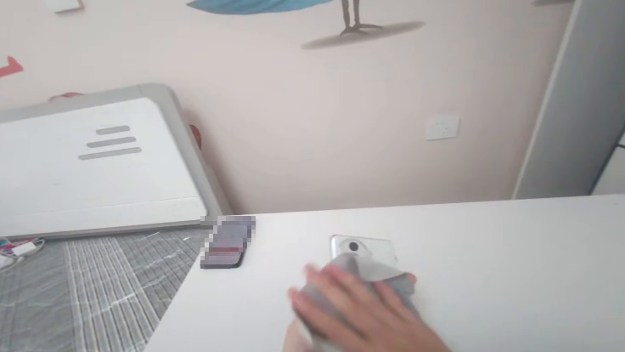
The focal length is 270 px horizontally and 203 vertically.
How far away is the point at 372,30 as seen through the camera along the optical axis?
71.7 centimetres

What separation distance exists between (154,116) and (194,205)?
1.196 feet

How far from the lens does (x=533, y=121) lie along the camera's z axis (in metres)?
0.907

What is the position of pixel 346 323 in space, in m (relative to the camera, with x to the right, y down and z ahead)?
(0.024, 0.152, 0.220)

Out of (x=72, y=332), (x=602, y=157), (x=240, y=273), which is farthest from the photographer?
(x=602, y=157)

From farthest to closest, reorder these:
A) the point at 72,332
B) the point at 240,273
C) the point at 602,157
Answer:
the point at 602,157
the point at 72,332
the point at 240,273

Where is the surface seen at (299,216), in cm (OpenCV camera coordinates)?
(-3.1, 11.2, 56.6)

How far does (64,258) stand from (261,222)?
77.4 cm

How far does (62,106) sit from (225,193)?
576 millimetres

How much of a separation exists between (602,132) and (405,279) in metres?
0.822

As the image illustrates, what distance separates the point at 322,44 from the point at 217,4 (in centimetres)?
28.7

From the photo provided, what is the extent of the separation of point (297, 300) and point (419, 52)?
2.799ft

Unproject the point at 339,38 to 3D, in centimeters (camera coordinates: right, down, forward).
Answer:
(6.4, -46.6, 70.4)

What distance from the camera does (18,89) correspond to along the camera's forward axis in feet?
2.152

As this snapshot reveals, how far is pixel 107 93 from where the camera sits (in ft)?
2.104

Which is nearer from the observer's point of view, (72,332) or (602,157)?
(72,332)

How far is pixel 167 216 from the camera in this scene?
0.799 metres

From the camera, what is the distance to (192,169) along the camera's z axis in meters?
0.736

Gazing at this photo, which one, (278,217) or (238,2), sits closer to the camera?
(278,217)

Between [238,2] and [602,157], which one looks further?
[602,157]

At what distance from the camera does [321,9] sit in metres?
0.667

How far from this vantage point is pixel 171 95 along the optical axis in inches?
25.32

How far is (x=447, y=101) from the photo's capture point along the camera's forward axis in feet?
2.816
